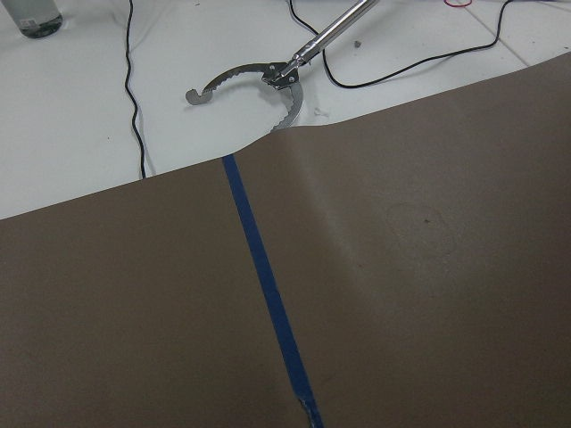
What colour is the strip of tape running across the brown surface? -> Blue
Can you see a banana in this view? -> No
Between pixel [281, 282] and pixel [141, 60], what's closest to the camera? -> pixel [281, 282]
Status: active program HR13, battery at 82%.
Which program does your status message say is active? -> HR13
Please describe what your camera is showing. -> A large brown sheet with a strip of tape on it covers most of the view, and beyond it on a white surface are dark cables, a curved metal tool with toothed jaws and part of a clear container.
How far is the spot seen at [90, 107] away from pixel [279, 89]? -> 25.7 centimeters
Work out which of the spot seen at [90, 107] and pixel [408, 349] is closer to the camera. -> pixel [408, 349]
